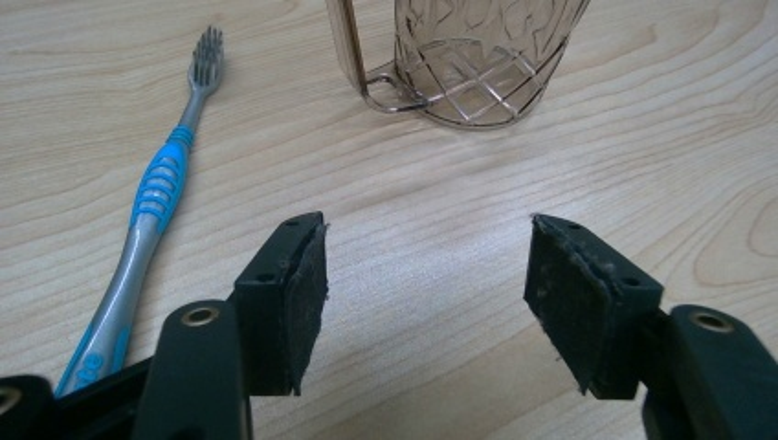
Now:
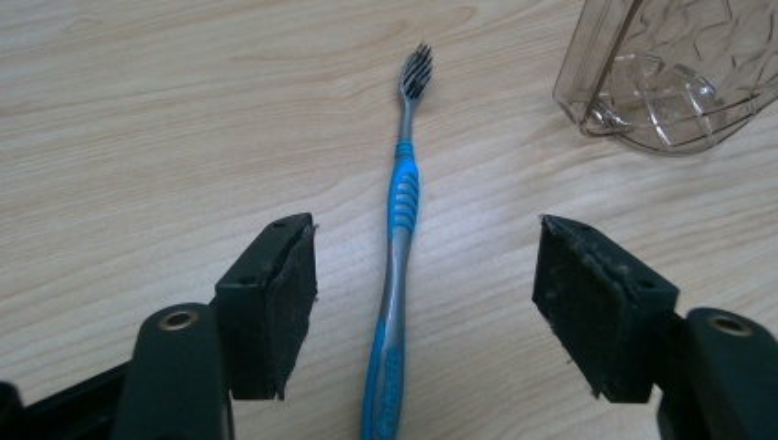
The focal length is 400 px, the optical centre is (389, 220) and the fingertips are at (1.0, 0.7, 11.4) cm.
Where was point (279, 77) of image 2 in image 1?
[62, 71]
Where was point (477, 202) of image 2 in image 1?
[259, 187]
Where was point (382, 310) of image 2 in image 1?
[99, 310]
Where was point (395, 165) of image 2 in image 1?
[159, 151]
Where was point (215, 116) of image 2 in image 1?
out of view
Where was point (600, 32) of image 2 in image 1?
out of view
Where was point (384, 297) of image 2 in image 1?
[107, 294]
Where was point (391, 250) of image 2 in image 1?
[128, 241]
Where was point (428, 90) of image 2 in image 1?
[228, 78]
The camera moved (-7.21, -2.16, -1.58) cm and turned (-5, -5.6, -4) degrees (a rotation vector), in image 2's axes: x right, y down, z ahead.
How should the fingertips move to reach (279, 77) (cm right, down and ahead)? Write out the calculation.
Same point in image 1: (62, 71)
Lens distortion: small
Corrected for the turn = (62, 71) rotated by (5, 5.6, 4) degrees = (124, 21)
Shift in x = 124 - 279 = -155 px
Pixels from centre = 124 - 389 = -265 px
Depth = (focal length * move right - pixels from centre * move ahead) / shift = (400 * (-7.21) - (-265) * (-1.58)) / (-155) = (-2884 - 418.7) / (-155) = -3302.7 / (-155) = 21.3 cm
Right of the camera = (x - centre x) * depth / focal length = (279 - 389) * 21.3 / 400 = -5.9 cm
Down from the camera = (y - centre y) * depth / focal length = (77 - 220) * 21.3 / 400 = -7.6 cm
From the fingertips = (right, down, depth) - fingertips = (-5.9, -7.6, 21.3) - (1.0, 0.7, 11.4) = (-6.9, -8.3, 9.9) cm
Would the fingertips close on that exact spot? no
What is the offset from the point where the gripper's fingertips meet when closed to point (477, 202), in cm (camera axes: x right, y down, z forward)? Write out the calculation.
Same point in image 1: (259, 187)
Lens distortion: small
Corrected for the turn = (259, 187) rotated by (5, 5.6, 4) degrees = (304, 145)
Shift in x = 304 - 477 = -173 px
Pixels from centre = 304 - 389 = -85 px
Depth = (focal length * move right - pixels from centre * move ahead) / shift = (400 * (-7.21) - (-85) * (-1.58)) / (-173) = (-2884 - 134.3) / (-173) = -3018.3 / (-173) = 17.4 cm
Right of the camera = (x - centre x) * depth / focal length = (477 - 389) * 17.4 / 400 = 3.8 cm
Down from the camera = (y - centre y) * depth / focal length = (202 - 220) * 17.4 / 400 = -0.8 cm
From the fingertips = (right, down, depth) - fingertips = (3.8, -0.8, 17.4) - (1.0, 0.7, 11.4) = (2.8, -1.5, 6.0) cm
Would the fingertips close on that exact spot? no
